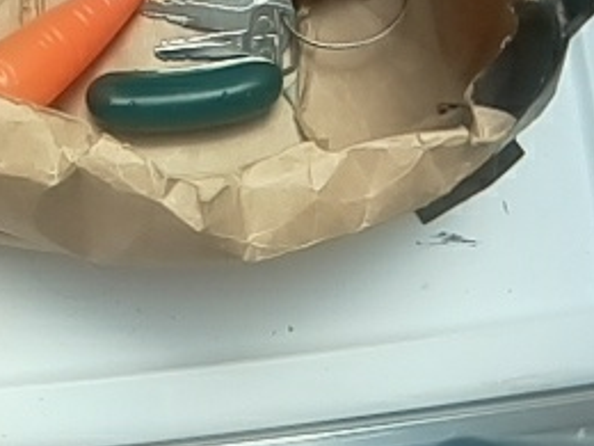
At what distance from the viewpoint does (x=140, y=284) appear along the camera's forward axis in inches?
12.15

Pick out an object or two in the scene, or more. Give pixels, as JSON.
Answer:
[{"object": "white lid", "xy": [156, 348]}]

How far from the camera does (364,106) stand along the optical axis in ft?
1.05

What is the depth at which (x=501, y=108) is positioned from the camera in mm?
227

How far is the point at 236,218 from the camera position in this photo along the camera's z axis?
0.21m

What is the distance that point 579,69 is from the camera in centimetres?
37.2

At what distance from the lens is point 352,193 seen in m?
0.21

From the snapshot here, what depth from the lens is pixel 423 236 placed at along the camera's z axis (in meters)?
0.34

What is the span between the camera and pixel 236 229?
0.676 ft
